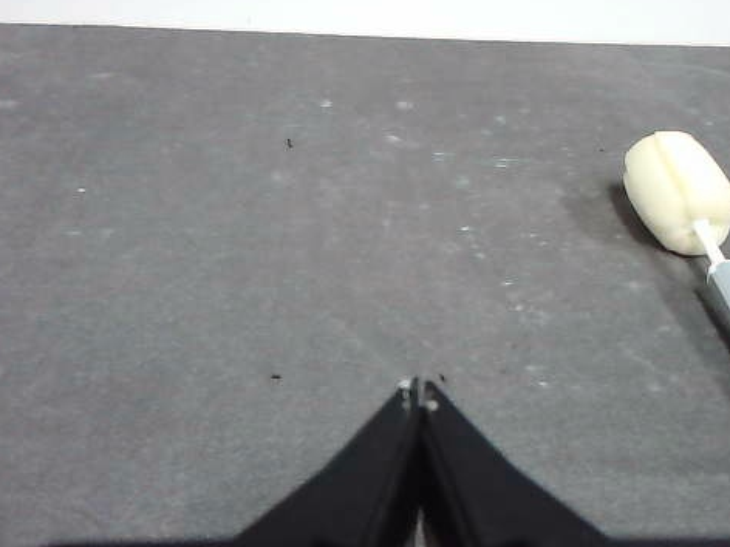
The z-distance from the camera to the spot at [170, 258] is 38.2 cm.
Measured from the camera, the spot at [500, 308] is 35.6 cm away.
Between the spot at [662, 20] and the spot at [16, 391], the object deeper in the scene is the spot at [662, 20].
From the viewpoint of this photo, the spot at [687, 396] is 30.5 cm away.
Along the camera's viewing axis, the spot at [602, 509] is 25.4 cm out.
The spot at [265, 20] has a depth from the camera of 72.2 cm.
